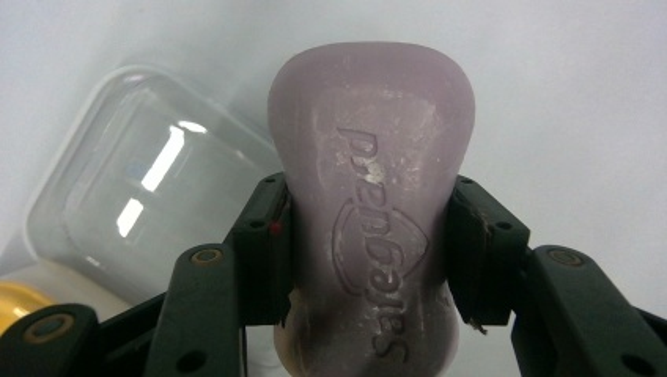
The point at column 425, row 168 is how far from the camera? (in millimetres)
68
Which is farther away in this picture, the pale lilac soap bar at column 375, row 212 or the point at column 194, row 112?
point at column 194, row 112
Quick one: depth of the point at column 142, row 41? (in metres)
0.140
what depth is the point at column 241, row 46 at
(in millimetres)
141
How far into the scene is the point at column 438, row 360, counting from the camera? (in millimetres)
77
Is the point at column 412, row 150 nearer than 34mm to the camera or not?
Nope
